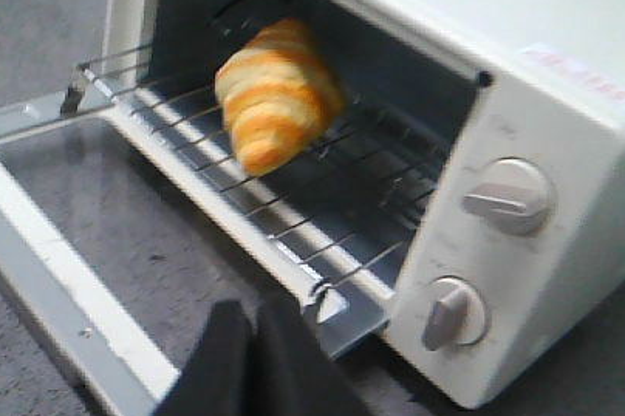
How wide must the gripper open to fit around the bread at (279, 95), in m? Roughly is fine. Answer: 0.07 m
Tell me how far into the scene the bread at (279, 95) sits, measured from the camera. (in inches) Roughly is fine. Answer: 18 in
